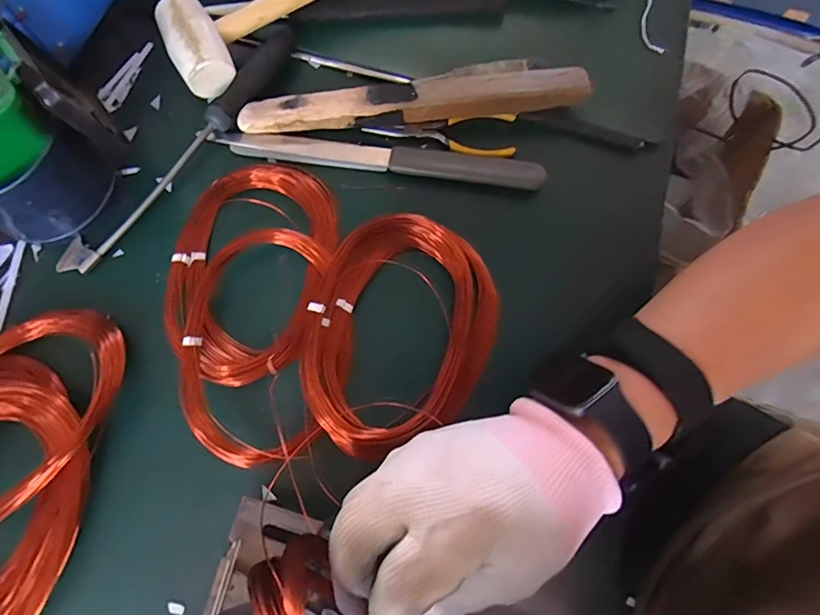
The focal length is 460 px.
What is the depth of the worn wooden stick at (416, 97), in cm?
36.6
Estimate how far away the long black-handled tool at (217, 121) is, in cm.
36.4
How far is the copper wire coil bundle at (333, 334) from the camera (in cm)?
32.3
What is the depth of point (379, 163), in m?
0.36
